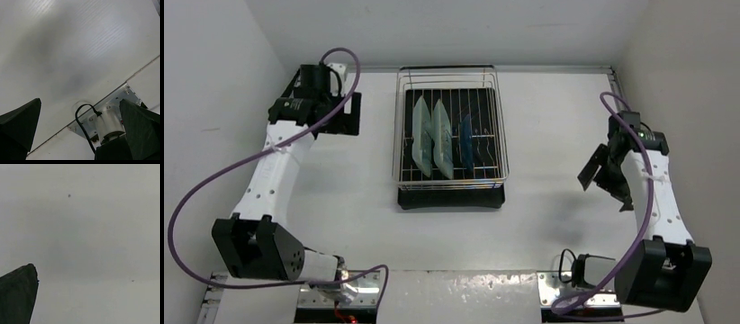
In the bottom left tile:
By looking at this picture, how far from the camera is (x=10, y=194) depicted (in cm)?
41.3

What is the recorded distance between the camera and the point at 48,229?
15.95 inches

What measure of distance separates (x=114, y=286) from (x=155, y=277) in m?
0.053

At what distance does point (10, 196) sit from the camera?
1.358ft

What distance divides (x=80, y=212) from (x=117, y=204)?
0.155 feet

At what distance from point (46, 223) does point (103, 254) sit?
0.265ft

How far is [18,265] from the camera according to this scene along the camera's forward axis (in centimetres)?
43.1

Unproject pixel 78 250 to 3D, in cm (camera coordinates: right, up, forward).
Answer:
(0.0, -0.7, 39.7)

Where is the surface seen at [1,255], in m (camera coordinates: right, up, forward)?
(-0.099, -0.015, 0.436)

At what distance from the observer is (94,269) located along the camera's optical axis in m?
0.395

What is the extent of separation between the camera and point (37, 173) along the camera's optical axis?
1.295ft

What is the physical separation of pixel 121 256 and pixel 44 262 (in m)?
0.101

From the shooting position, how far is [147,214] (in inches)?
14.10

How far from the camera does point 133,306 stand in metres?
0.388

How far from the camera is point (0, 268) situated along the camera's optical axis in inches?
17.36

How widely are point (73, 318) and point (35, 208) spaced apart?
149 millimetres

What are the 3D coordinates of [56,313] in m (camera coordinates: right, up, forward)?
(-0.029, -0.089, 0.427)
